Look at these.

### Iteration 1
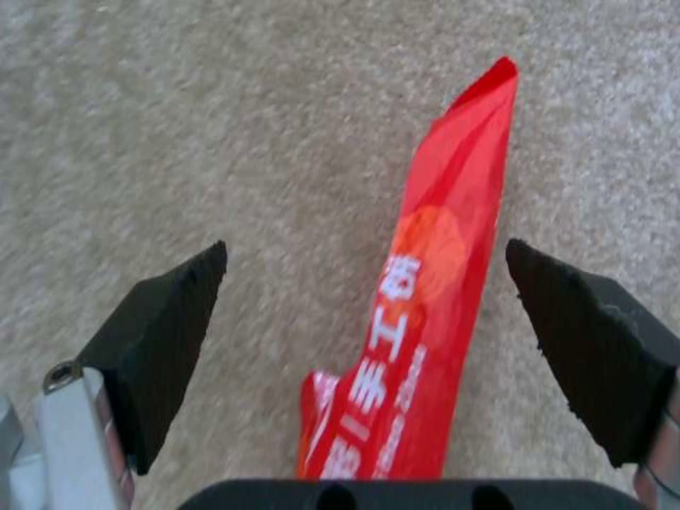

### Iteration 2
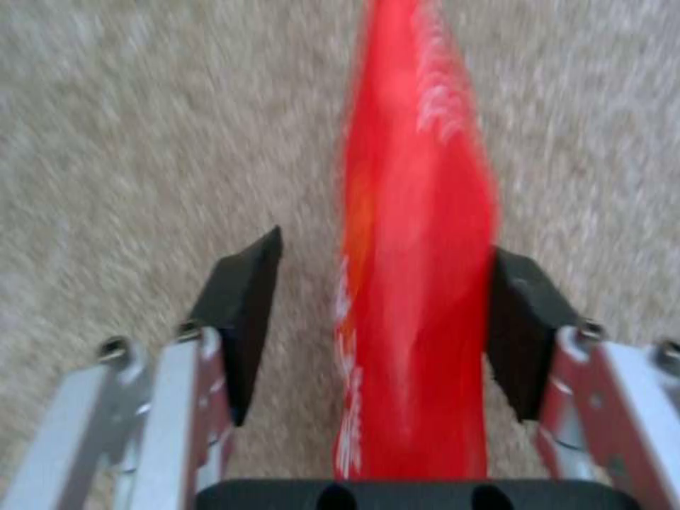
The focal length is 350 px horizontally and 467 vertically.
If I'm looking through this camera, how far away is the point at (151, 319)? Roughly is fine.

About 13cm.

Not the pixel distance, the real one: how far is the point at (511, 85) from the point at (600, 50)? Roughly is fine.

About 5cm.

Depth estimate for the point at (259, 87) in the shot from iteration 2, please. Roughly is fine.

About 15cm.

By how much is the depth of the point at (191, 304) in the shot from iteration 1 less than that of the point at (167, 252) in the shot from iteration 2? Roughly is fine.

4cm.

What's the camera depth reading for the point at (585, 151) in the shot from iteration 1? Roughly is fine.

About 17cm.

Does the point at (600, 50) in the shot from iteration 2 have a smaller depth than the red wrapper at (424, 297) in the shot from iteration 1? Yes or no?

No.

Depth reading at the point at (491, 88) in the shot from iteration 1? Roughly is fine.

About 13cm.

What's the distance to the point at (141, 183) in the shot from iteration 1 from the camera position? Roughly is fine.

About 15cm.

